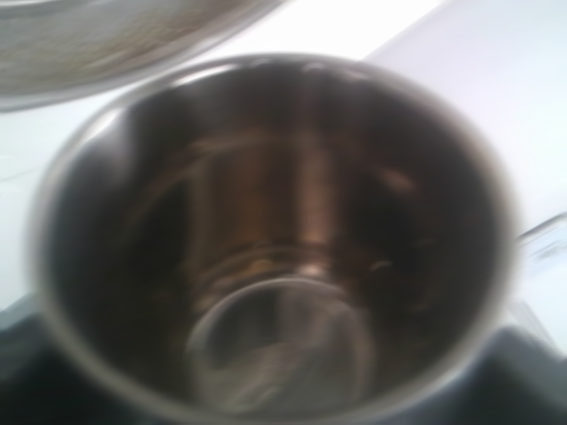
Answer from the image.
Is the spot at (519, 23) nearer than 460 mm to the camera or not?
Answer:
no
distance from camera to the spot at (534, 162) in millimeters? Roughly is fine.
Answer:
838
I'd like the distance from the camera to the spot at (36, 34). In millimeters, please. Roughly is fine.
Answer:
192
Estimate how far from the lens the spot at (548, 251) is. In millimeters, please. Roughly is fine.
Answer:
831
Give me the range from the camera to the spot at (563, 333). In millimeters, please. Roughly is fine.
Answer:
821
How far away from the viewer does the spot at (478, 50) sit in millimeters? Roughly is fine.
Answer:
864
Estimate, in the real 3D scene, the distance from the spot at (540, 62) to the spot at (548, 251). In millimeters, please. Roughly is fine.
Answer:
359
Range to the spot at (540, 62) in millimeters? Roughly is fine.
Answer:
836
